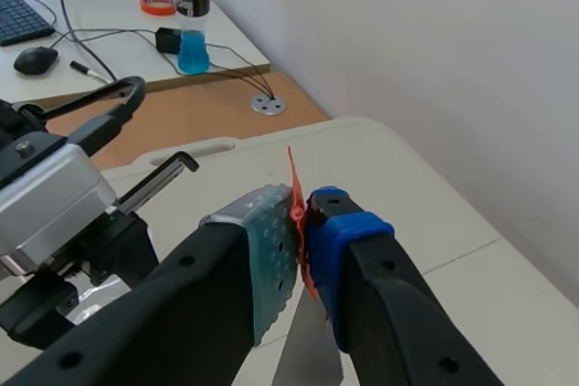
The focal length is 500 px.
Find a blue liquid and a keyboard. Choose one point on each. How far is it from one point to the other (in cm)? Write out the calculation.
Blue liquid: at (194, 59), depth ~ 109.3 cm
Keyboard: at (0, 10), depth ~ 112.6 cm
Offset in the image plane ~ 47.2 cm
Depth offset = 112.6 - 109.3 = 3.3 cm
Distance = sqrt(offset in the image plane**2 + depth offset**2) = sqrt(47.2**2 + 3.3**2) = 47.3 cm
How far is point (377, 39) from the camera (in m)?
0.88
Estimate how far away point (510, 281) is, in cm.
54.0
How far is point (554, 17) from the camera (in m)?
0.60
